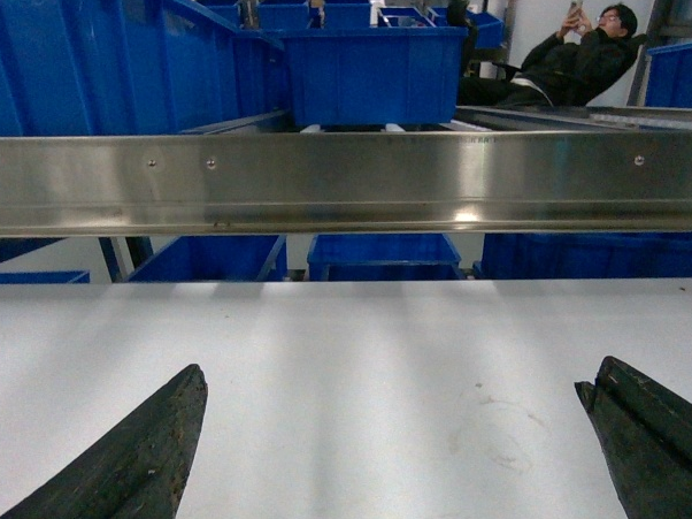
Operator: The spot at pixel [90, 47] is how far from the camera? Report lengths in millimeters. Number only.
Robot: 429
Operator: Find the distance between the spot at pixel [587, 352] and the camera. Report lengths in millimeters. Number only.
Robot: 431
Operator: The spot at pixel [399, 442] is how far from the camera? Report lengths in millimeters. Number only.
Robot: 345
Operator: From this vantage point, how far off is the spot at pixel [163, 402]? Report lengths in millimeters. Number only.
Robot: 84
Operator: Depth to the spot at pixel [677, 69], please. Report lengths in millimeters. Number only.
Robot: 1136
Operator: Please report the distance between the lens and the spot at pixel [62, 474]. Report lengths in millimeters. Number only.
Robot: 69
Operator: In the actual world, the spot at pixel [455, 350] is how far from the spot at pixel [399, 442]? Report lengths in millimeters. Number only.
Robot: 125
